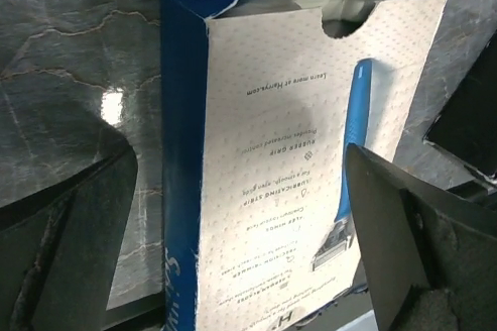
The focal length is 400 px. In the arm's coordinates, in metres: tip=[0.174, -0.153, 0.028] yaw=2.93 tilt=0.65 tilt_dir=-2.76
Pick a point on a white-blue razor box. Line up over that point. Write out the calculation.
White-blue razor box: pixel (308, 167)
Going straight down, the gripper lands at: (239, 156)
Offset right in the image ~ 0.027 m
Offset up in the image ~ -0.012 m
Image right, in the arm's axes = (cos(yaw), sin(yaw)) = (cos(2.93), sin(2.93)) = (-0.978, 0.210)
Image up, in the arm's axes = (-sin(yaw), cos(yaw)) = (-0.210, -0.978)
Move = offset right * image right + offset up * image up = 0.027 * (-0.978, 0.210) + (-0.012) * (-0.210, -0.978) = (-0.024, 0.017) m
Target = tip + move = (0.174, -0.153) + (-0.024, 0.017) = (0.150, -0.136) m
Length of the move = sqrt((-0.024)**2 + 0.017**2) = 0.029 m
Lined up already (within 0.02 m)? 0.029 >= 0.02, so no
